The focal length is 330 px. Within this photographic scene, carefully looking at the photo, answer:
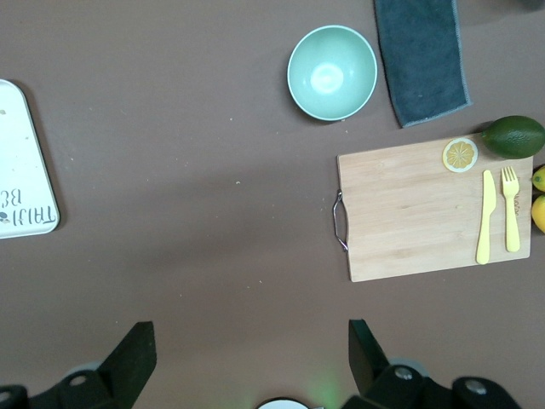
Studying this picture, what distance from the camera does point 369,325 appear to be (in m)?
0.641

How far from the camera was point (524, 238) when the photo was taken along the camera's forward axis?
0.589m

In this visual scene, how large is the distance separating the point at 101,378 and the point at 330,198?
503 millimetres

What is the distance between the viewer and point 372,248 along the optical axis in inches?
23.35

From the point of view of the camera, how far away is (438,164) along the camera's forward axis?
0.557 m

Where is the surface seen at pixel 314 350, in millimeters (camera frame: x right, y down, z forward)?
(80, 290, 657)

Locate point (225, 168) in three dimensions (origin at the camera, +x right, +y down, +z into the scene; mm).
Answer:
(-85, -65, 571)

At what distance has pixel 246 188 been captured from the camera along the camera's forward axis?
1.900ft

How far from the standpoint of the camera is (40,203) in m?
0.583

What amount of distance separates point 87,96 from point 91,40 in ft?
0.288

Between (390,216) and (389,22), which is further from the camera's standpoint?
(390,216)

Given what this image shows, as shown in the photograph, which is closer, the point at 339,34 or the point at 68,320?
the point at 339,34

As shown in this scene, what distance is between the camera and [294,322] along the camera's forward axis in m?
0.642

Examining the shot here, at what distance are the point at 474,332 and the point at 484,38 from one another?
1.748 ft

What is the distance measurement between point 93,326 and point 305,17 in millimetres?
685

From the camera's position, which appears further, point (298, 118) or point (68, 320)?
point (68, 320)

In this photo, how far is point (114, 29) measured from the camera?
1.702 feet

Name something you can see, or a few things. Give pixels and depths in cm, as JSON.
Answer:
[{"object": "cutting board", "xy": [425, 209], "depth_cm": 57.5}]
